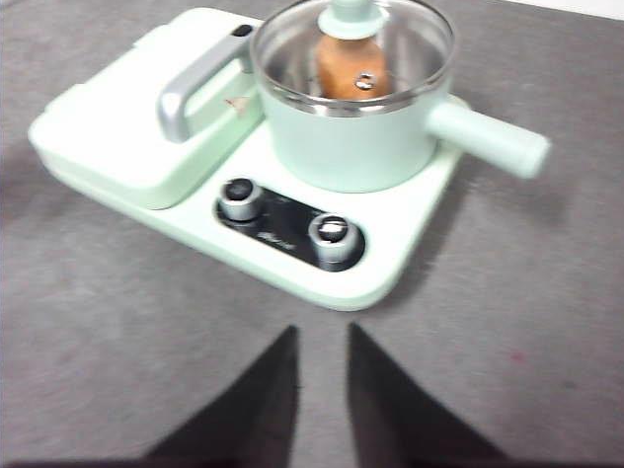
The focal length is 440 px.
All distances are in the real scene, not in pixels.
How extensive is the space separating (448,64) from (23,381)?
1.328 ft

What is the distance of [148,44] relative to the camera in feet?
1.584

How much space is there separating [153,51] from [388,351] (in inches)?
15.03

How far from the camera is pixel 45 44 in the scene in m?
0.680

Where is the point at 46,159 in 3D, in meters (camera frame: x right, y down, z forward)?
(-0.242, -0.068, 0.413)

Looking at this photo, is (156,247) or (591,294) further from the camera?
(156,247)

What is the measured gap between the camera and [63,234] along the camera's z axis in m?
0.446

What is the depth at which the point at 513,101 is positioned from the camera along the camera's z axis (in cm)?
51.2

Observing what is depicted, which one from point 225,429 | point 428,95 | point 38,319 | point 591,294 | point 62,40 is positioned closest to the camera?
point 225,429

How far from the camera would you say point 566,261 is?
1.243ft

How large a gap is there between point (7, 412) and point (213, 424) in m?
0.357

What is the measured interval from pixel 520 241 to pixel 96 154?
0.374 metres

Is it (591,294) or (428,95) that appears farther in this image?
(591,294)

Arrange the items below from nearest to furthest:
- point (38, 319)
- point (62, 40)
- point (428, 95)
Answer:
point (428, 95) < point (38, 319) < point (62, 40)

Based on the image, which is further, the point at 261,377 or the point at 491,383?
the point at 491,383

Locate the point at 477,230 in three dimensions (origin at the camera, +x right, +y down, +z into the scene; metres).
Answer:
(0.152, -0.003, 0.406)

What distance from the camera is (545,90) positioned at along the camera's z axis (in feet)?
1.702

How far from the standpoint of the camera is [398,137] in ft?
1.080

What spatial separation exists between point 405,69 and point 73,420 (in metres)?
0.386

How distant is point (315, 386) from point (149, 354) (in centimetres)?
13.6

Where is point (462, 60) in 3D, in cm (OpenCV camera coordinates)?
(19.3, -22.3, 56.9)

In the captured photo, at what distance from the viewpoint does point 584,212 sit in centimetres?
40.8

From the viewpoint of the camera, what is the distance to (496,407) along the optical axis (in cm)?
31.3
